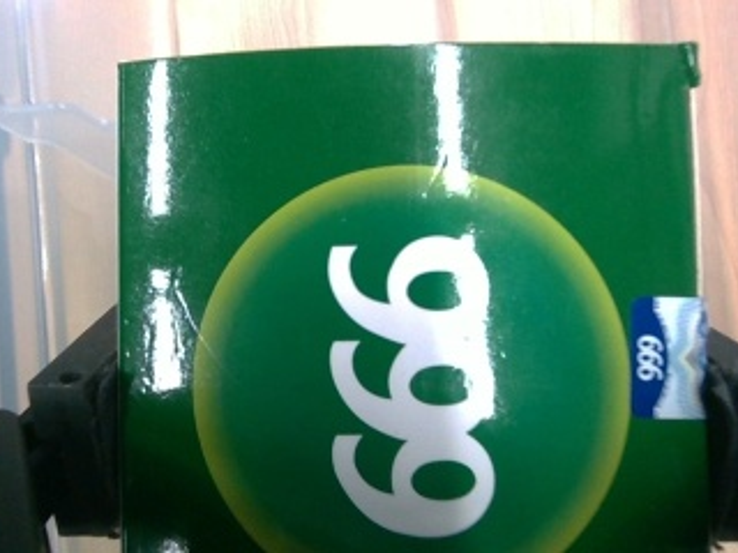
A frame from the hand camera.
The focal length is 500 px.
Question: Estimate how far from the lens the green box at (407, 312) is. No need to be exact.
Answer: It's about 7 cm away.

Question: Would you say the point at (360, 231) sits under 3 cm away from the camera? (yes/no)
Answer: No

Question: From where this photo was taken, how far away is the point at (151, 459)? No need to be exact.
Answer: The camera is 7 cm from the point at (151, 459).

Question: depth from camera for the point at (702, 448)
No need to be exact.
Answer: Approximately 7 cm.

